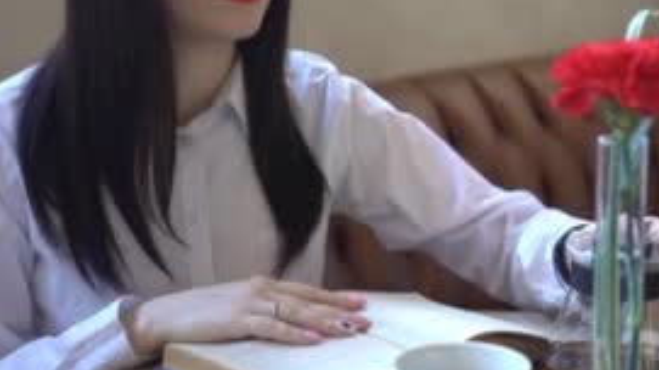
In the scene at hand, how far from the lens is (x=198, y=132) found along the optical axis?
58.6 inches

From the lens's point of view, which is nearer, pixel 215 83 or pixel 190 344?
pixel 190 344

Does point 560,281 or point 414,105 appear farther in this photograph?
point 414,105

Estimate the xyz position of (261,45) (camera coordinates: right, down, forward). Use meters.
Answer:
(-0.07, -0.15, 1.52)

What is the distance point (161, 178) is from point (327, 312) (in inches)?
11.4

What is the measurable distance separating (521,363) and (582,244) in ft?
0.57

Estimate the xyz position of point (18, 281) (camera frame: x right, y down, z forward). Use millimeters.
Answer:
(-301, 93, 1371)

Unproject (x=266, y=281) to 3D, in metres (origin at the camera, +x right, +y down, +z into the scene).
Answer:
(-0.06, 0.09, 1.26)

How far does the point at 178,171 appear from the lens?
147cm

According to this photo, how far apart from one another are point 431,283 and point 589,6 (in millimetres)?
1046

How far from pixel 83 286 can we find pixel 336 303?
11.1 inches

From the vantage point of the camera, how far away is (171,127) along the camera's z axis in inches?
57.1

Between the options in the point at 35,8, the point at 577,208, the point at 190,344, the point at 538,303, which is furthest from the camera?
the point at 577,208

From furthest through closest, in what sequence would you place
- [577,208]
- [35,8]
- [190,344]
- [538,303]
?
[577,208]
[35,8]
[538,303]
[190,344]

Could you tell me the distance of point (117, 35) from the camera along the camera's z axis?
1.40 meters

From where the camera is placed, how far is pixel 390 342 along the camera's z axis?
3.91 feet

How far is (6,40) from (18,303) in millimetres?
741

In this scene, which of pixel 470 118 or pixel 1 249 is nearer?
pixel 1 249

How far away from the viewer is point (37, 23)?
80.8 inches

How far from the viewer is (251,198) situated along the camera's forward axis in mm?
1523

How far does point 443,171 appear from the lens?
5.33 ft

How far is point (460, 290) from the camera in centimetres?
229

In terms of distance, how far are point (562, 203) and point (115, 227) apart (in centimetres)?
124
